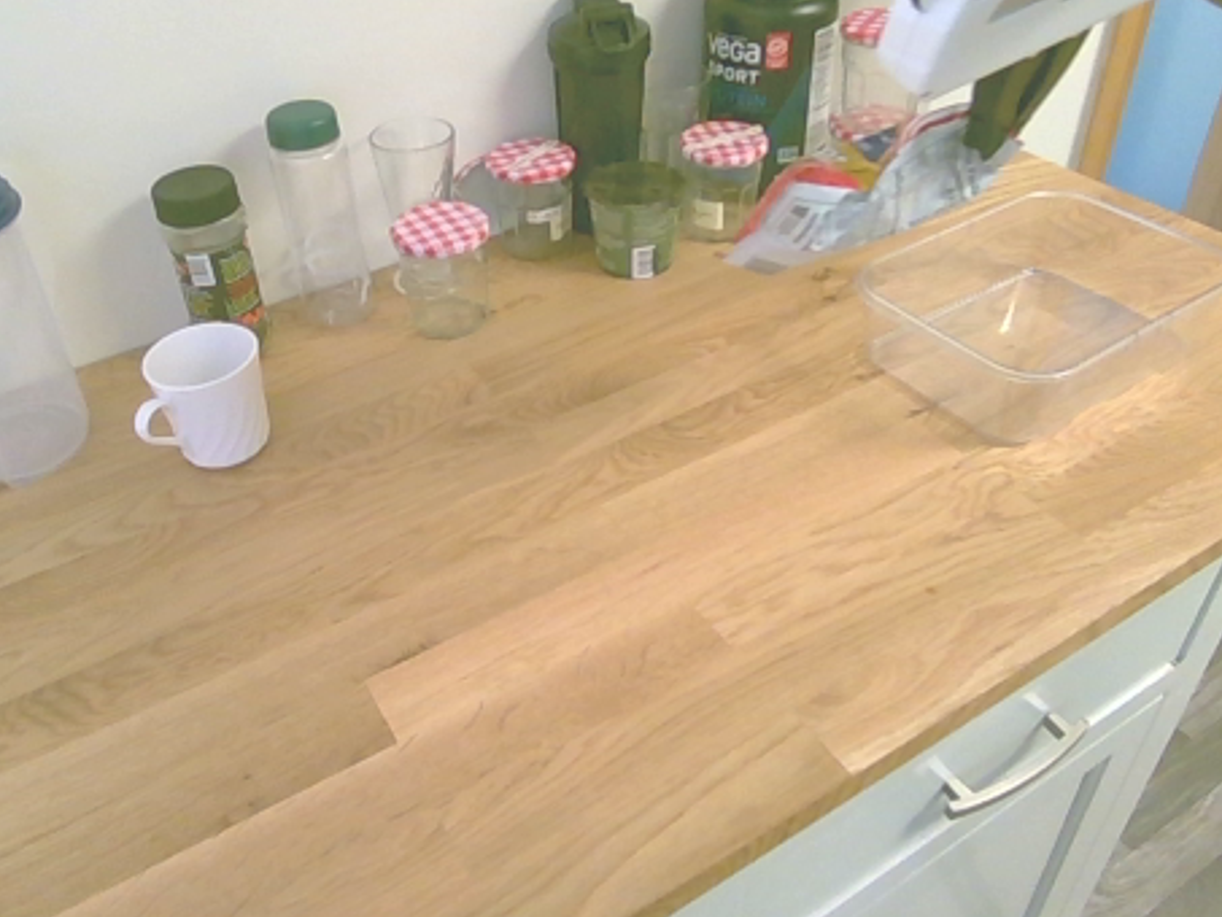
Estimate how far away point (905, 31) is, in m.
0.495
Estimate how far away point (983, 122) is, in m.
0.601
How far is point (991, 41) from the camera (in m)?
0.492
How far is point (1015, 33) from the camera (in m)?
0.497
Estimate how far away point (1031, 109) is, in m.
0.585
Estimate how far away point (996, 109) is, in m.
0.583
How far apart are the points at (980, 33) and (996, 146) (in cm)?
13.8
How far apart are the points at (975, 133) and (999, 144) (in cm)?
1.8
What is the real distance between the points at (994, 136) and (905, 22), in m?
0.141
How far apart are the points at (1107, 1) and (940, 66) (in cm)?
10.2
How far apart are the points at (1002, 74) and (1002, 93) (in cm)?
1.2
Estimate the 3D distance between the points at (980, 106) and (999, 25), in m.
0.119
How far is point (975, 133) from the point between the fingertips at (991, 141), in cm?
1.2
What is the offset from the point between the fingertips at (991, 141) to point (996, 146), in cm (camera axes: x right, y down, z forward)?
-0.4, 0.7, -1.6
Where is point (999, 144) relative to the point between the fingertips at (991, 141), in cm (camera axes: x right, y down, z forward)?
-0.3, 0.5, -1.7
